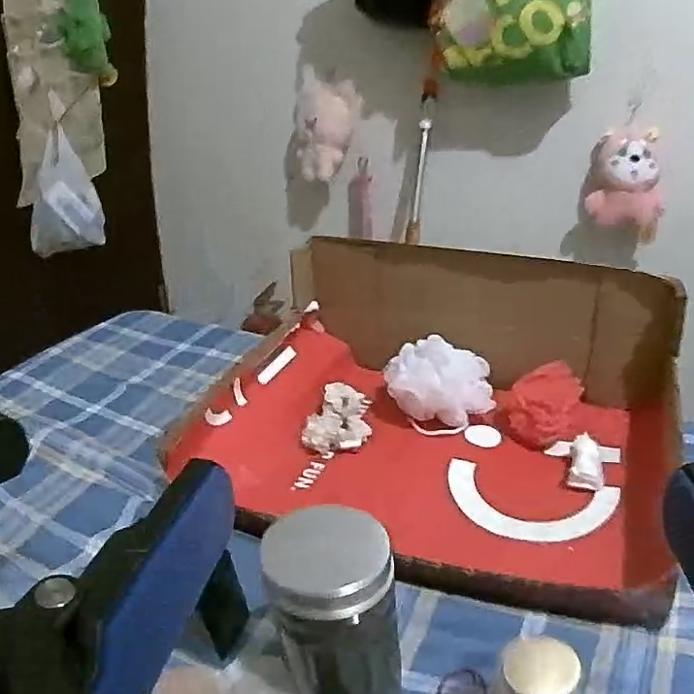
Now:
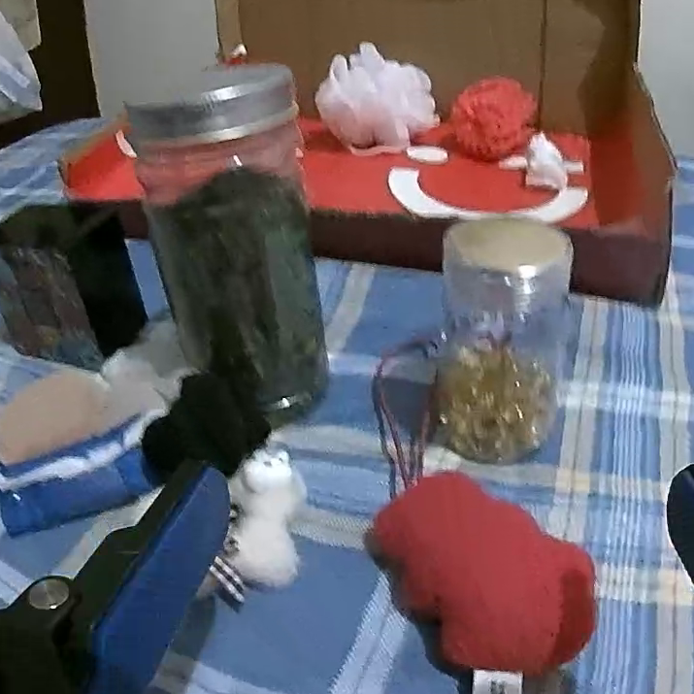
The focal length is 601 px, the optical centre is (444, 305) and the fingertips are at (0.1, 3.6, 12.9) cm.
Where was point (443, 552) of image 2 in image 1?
out of view
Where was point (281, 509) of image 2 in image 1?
out of view
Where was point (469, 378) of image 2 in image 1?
out of view
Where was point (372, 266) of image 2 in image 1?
[435, 592]
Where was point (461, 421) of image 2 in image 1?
out of view
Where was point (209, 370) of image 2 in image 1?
out of view
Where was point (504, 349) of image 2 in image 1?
out of view
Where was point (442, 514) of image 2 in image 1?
out of view
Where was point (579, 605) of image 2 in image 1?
out of view
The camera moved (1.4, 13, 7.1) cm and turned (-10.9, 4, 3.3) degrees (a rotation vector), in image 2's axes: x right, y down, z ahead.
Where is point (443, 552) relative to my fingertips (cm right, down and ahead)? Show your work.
Match in image 1: out of view, so can't triangulate
Depth by eye: about 14.9 cm
Right of the camera: about 0.0 cm
Down from the camera: about 6.5 cm
Offset = (right, down, depth) - fingertips = (0.0, 6.5, 14.9) - (0.1, 3.6, 12.9) = (-0.1, 2.9, 2.0) cm
Is that point where the fingertips would close? no
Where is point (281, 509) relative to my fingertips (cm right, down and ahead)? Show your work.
Match in image 1: out of view, so can't triangulate
Depth by eye: about 17.6 cm
Right of the camera: about -5.1 cm
Down from the camera: about 6.4 cm
Offset = (right, down, depth) - fingertips = (-5.1, 6.4, 17.6) - (0.1, 3.6, 12.9) = (-5.2, 2.8, 4.7) cm
Is that point where the fingertips would close? no
